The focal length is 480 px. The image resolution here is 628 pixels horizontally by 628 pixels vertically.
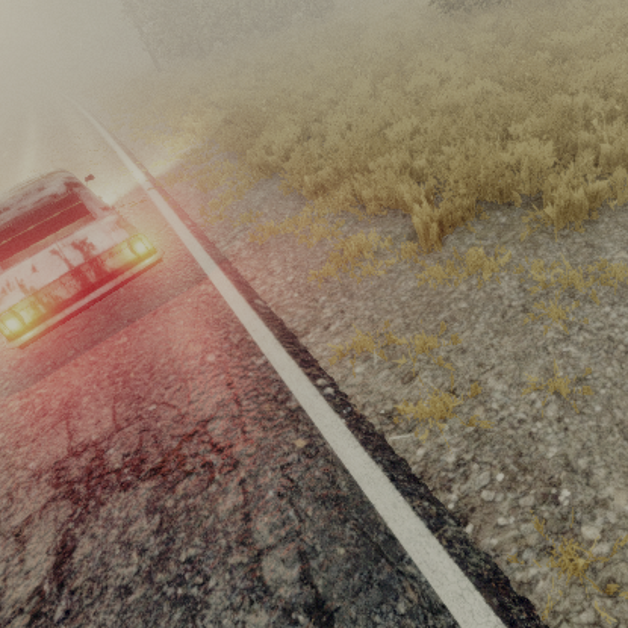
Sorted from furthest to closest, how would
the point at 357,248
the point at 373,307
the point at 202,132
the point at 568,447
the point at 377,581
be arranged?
1. the point at 202,132
2. the point at 357,248
3. the point at 373,307
4. the point at 568,447
5. the point at 377,581

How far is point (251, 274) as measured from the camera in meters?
6.07

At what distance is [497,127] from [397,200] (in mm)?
2035

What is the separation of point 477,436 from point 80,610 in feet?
8.62

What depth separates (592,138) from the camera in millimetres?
5346

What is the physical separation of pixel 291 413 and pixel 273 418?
0.15 m

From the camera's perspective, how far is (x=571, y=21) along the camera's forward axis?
8.57m

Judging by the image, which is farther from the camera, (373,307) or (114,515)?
(373,307)

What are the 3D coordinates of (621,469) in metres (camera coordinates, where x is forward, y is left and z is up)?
(2.72, -1.79, -0.90)

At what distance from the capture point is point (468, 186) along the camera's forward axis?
5.17 m

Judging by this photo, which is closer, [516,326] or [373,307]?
[516,326]

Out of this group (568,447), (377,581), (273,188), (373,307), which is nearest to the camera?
(377,581)

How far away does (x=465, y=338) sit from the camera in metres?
3.94

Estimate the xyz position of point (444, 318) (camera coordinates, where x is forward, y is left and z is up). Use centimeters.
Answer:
(421, -117, -3)

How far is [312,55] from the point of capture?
1465 centimetres

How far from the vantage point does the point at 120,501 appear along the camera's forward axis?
3.86 meters

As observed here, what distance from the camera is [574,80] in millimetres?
6231

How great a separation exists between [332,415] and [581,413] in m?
1.74

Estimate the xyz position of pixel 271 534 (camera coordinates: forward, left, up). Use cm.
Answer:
(317, 23, -132)

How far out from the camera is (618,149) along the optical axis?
4886mm

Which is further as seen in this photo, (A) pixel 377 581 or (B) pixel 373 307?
(B) pixel 373 307

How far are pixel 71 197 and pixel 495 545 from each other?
298 inches
